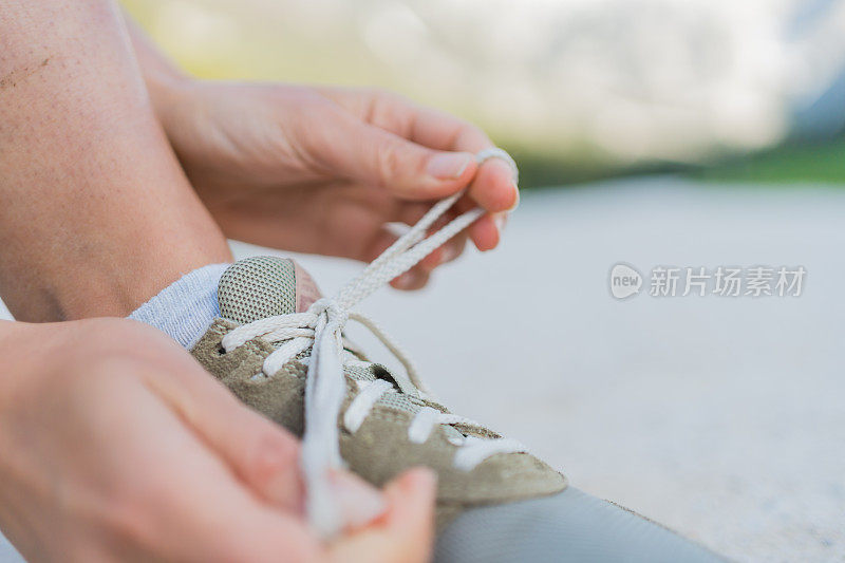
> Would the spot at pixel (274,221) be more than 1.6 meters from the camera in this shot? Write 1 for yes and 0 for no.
0
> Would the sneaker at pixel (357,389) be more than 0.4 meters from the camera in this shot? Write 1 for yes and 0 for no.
1
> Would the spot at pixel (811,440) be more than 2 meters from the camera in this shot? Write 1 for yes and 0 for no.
0
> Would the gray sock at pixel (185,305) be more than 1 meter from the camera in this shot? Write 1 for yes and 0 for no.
0
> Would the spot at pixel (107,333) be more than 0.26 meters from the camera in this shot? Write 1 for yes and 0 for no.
1
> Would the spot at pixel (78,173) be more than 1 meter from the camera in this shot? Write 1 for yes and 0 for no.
0
